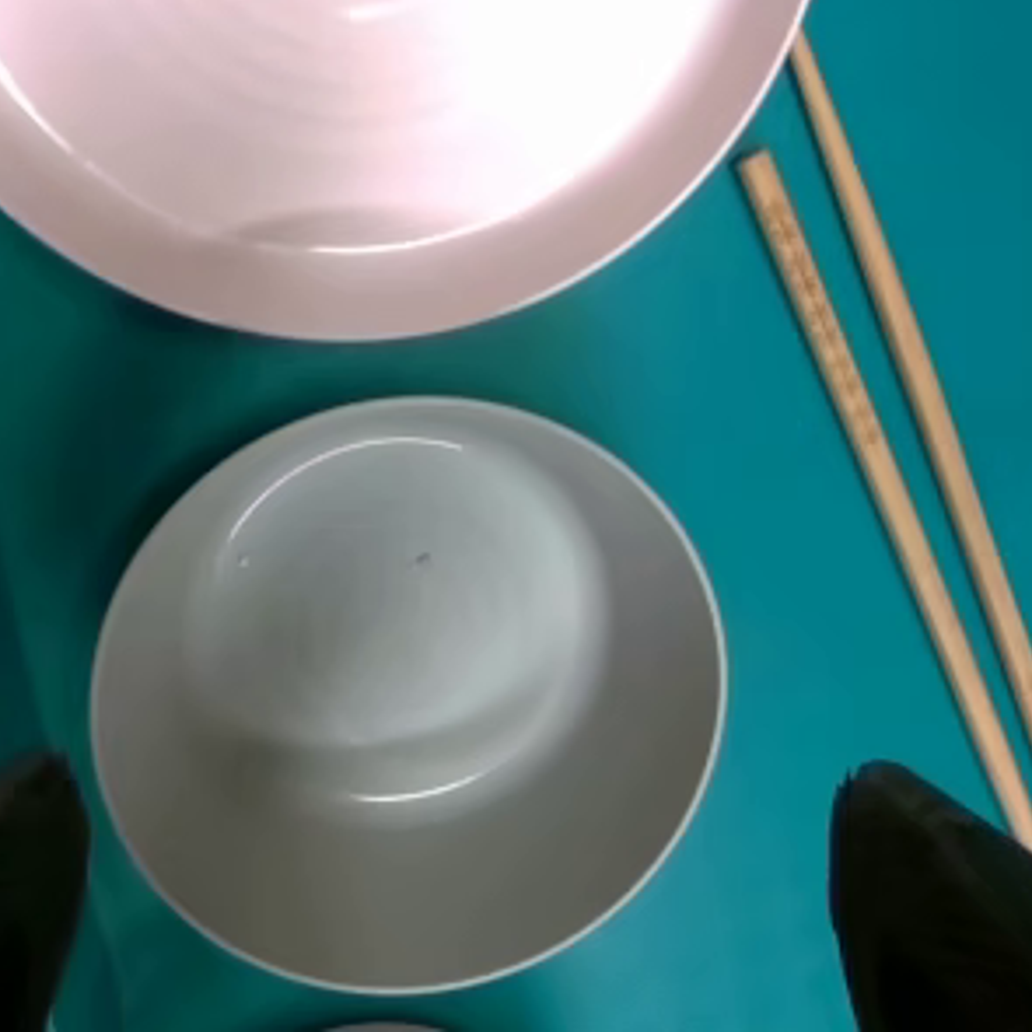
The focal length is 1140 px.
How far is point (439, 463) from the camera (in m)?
0.243
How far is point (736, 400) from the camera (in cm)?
26.1
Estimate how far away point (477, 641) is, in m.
0.256
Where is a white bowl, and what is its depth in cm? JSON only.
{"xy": [411, 683], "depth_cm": 25.6}
